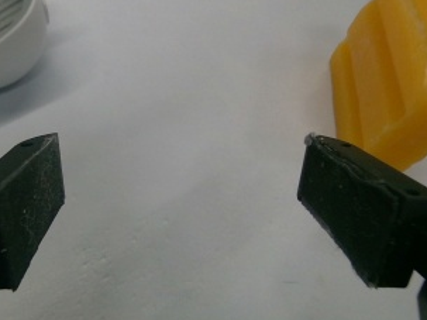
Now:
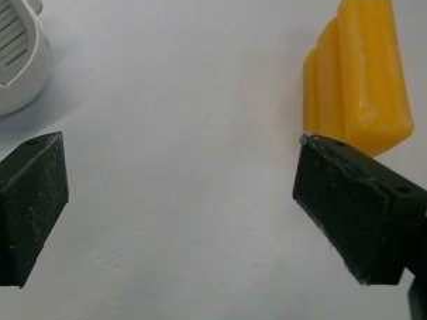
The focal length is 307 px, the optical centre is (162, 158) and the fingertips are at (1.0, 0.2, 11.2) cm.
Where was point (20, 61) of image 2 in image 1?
[12, 25]
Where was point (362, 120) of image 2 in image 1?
out of view
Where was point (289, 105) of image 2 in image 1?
[316, 100]
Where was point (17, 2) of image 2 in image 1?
out of view
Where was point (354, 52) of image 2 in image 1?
[407, 21]
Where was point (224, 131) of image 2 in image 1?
[243, 125]
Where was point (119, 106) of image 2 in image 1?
[123, 92]
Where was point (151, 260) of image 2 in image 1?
[152, 268]
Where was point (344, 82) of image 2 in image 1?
[395, 57]
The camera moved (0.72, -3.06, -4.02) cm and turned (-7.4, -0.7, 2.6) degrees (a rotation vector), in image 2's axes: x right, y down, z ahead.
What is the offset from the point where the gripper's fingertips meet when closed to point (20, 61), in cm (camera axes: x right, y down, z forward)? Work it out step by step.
Match in image 1: (12, 25)
Lens distortion: small
Corrected for the turn = (12, 25) rotated by (7.4, 0.7, -2.6) degrees = (0, -17)
Disparity in y = -17 - 61 = -78 px
Pixels from centre = -17 - 158 = -175 px
Depth = (focal length · move down - pixels from centre · move ahead) / disparity = (307 · (-3.06) - (-175) · (-4.02)) / (-78) = (-939.42 - 703.5) / (-78) = -1642.92 / (-78) = 21.1 cm
Right of the camera = (x - centre x) · depth / focal length = (20 - 162) · 21.1 / 307 = -9.8 cm
Down from the camera = (y - centre y) · depth / focal length = (61 - 158) · 21.1 / 307 = -6.7 cm
From the fingertips = (right, down, depth) - fingertips = (-9.8, -6.7, 21.1) - (1.0, 0.2, 11.2) = (-10.8, -6.9, 9.9) cm
Would the fingertips close on that exact spot? no
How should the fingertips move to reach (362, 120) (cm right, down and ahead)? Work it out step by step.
Match in image 1: out of view, so can't triangulate
Estimated depth ≈ 16.4 cm
Right of the camera = (x - centre x) · depth / focal length = (362 - 162) · 16.4 / 307 = 10.7 cm
Down from the camera = (y - centre y) · depth / focal length = (120 - 158) · 16.4 / 307 = -2.0 cm
From the fingertips = (right, down, depth) - fingertips = (10.7, -2.0, 16.4) - (1.0, 0.2, 11.2) = (9.7, -2.2, 5.2) cm
Would the fingertips close on that exact spot? no
